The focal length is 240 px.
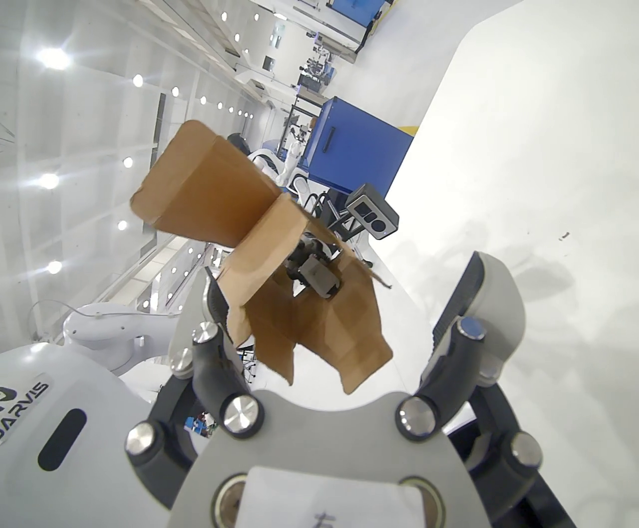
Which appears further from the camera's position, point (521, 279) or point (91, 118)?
point (91, 118)

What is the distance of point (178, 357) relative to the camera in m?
0.081

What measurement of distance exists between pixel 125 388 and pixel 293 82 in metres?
7.008

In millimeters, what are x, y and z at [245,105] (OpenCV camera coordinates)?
(-2180, -3935, 6080)

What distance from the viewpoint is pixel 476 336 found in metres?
0.071

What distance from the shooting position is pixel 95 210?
4.057 meters

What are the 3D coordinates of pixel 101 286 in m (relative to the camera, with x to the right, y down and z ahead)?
(-4.589, 0.585, 4.522)

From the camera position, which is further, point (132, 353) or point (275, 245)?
point (132, 353)

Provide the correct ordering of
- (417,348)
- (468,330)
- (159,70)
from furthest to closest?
(159,70)
(417,348)
(468,330)

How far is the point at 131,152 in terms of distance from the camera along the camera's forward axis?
438.4cm

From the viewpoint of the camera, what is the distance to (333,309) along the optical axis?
7.65 inches

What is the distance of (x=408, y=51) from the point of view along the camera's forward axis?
268.9cm

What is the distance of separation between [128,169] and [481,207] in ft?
19.985

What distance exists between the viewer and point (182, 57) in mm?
4650

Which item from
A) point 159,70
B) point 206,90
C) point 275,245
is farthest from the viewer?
point 206,90

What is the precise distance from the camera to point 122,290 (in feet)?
16.076

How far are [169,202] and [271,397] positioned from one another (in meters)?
0.141

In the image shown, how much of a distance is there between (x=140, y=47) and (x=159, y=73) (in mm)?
564

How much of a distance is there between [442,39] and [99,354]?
302.8cm

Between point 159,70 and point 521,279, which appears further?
point 159,70

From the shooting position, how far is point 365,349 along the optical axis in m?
0.161

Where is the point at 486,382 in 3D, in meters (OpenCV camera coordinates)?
(0.050, 0.039, 0.075)

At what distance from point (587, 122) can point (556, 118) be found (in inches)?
1.79
